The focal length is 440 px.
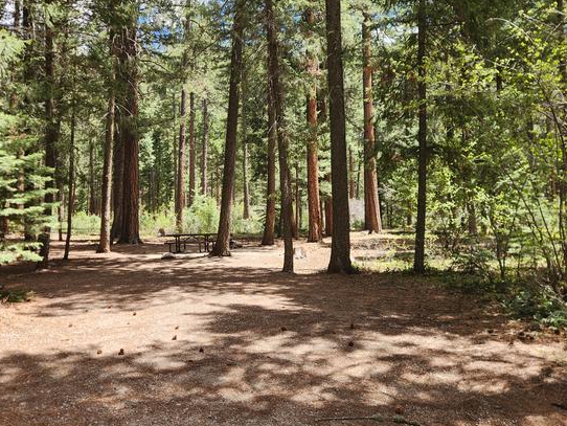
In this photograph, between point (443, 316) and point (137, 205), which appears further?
point (137, 205)

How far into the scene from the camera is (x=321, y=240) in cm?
1870

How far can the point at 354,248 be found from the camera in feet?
52.8

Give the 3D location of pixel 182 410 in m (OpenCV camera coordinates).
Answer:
(-0.75, 1.46, 3.31)

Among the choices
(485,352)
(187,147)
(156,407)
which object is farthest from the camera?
(187,147)

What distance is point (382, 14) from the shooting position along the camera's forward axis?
1151 cm

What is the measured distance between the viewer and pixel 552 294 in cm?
622

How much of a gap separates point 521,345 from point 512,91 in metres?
3.27

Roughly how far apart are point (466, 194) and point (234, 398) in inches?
225

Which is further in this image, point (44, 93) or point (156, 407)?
point (44, 93)

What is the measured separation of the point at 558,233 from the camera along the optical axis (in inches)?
258

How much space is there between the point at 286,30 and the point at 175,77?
4595mm

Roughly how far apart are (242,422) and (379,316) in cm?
341

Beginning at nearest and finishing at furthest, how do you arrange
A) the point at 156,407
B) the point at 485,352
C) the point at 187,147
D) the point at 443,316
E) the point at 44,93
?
the point at 156,407 → the point at 485,352 → the point at 443,316 → the point at 44,93 → the point at 187,147

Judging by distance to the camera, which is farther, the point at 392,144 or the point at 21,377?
the point at 392,144

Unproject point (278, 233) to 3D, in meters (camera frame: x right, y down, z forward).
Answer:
(-0.25, 1.01, 21.79)

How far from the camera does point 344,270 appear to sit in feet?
33.4

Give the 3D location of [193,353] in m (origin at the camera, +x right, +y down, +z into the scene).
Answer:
(-0.93, 1.43, 4.56)

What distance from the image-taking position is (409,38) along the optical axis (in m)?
9.69

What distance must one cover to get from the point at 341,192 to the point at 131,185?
34.1ft

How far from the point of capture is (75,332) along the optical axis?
5.27m

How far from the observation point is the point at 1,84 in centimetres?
1009

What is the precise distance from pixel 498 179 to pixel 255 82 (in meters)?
7.37
